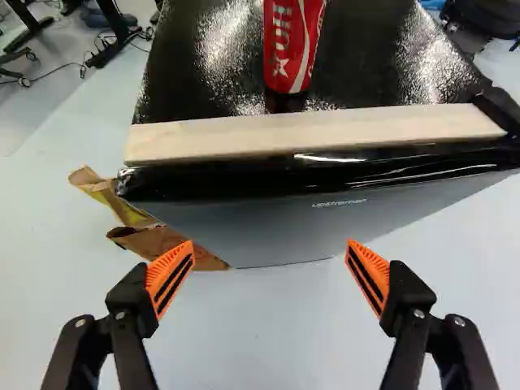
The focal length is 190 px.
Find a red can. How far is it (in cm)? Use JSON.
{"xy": [291, 20], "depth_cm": 17.0}
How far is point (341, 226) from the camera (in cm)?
36.0
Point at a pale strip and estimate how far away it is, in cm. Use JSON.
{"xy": [400, 125], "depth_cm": 21.9}
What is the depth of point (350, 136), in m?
0.212
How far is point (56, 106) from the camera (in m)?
1.345
